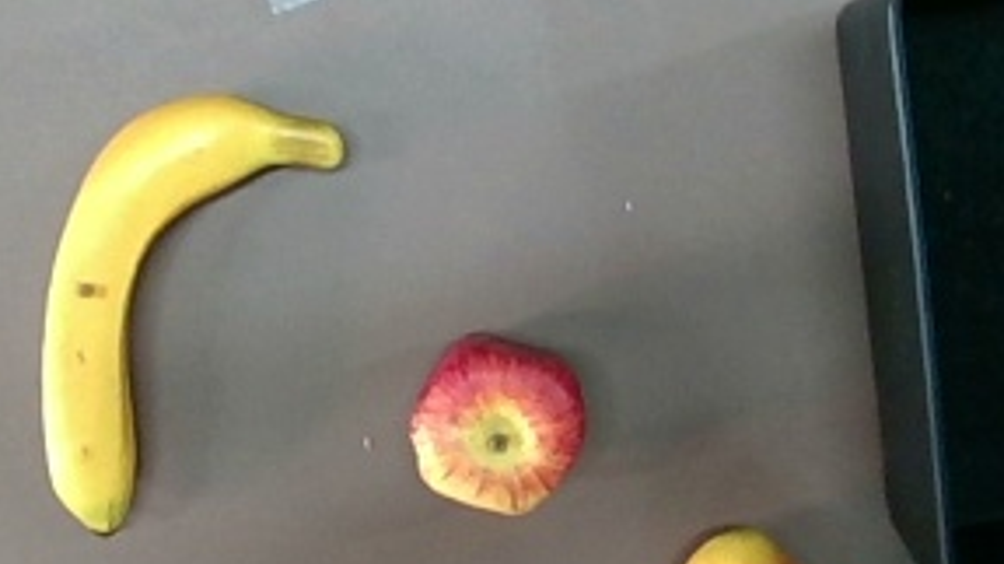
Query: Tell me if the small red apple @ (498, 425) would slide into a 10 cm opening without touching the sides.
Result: yes
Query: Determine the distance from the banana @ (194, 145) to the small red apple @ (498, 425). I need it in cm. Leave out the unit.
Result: 15.4
